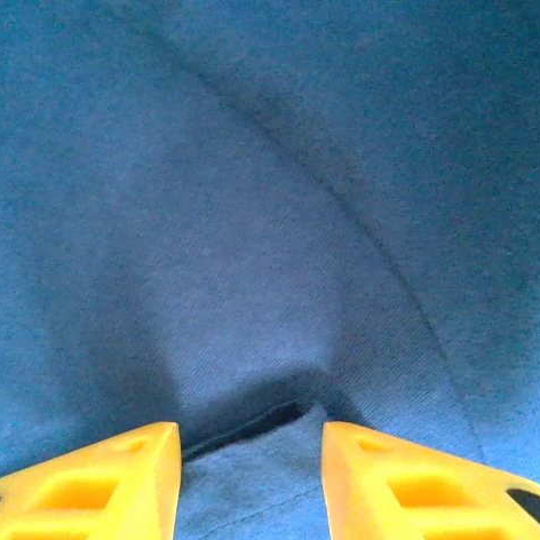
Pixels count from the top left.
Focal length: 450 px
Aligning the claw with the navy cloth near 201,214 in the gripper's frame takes 0.9 cm left and 4.7 cm up.
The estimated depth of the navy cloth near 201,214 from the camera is 8.0 cm.
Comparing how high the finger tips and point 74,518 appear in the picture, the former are higher.
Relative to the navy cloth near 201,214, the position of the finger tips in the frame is lower.
